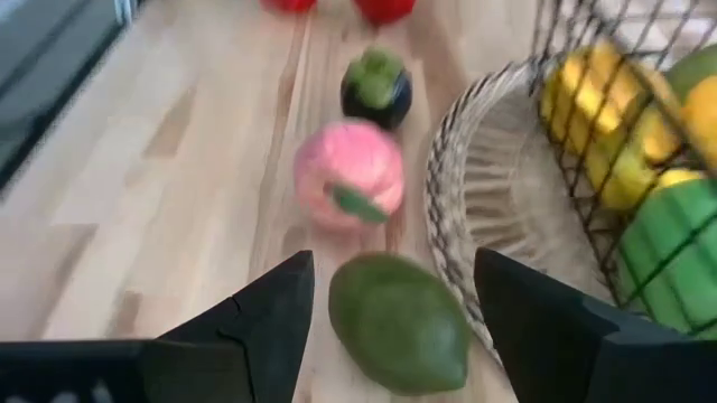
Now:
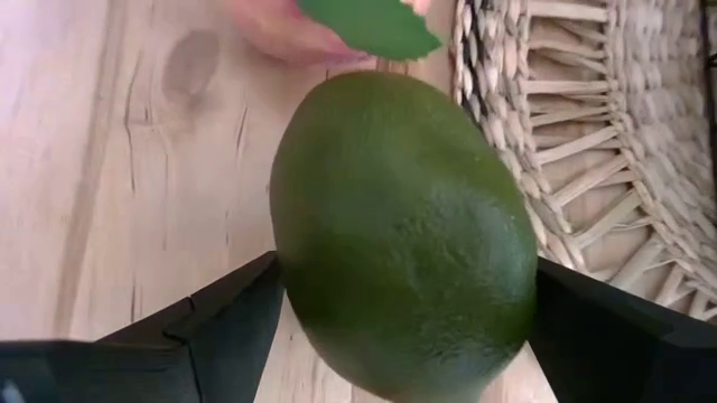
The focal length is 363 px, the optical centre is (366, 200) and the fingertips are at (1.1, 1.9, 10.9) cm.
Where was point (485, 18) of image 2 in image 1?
[439, 197]
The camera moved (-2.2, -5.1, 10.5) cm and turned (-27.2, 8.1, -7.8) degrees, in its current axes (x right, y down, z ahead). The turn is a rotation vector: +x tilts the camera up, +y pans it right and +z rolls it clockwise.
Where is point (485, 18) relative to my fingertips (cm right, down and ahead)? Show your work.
In image 1: (439, 197)
Lens distortion: small
Corrected for the turn = (439, 197) rotated by (27.2, -8.1, 7.8) degrees = (404, 20)
Parallax in x = 404 - 485 = -81 px
Pixels from centre = 404 - 366 = 38 px
Depth = (focal length × move right - pixels from centre × move ahead) / parallax = (363 × (-2.2) - 38 × 10.5) / (-81) = (-798.6 - 399) / (-81) = -1197.6 / (-81) = 14.8 cm
Right of the camera = (x - centre x) × depth / focal length = (485 - 366) × 14.8 / 363 = 4.9 cm
Down from the camera = (y - centre y) × depth / focal length = (18 - 200) × 14.8 / 363 = -7.4 cm
Offset = (right, down, depth) - fingertips = (4.9, -7.4, 14.8) - (1.1, 1.9, 10.9) = (3.8, -9.3, 3.9) cm
If I closed now, would that point be between the fingertips? no
